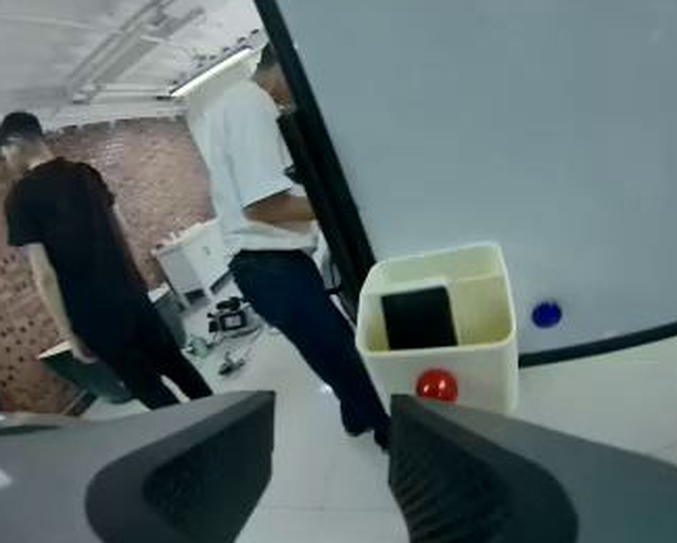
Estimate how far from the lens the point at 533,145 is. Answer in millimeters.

233 mm.

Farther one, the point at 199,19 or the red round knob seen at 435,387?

The point at 199,19.

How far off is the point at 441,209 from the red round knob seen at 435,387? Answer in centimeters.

15.6 cm.

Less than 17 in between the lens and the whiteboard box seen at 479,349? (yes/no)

Yes.

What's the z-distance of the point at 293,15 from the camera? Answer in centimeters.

22.5 cm.

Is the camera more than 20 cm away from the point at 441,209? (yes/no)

Yes.

